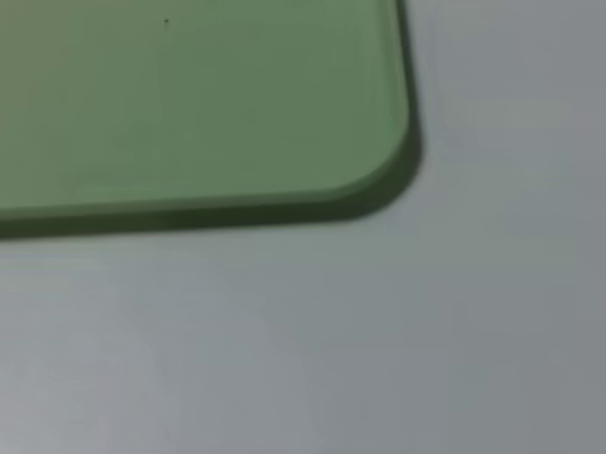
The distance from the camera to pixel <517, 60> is 44.9 cm.
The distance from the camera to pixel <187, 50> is 45.0 cm.
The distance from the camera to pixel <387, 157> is 42.0 cm.
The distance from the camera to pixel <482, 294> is 40.1 cm.
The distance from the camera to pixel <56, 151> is 42.8 cm.
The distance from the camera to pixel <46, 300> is 40.2 cm.
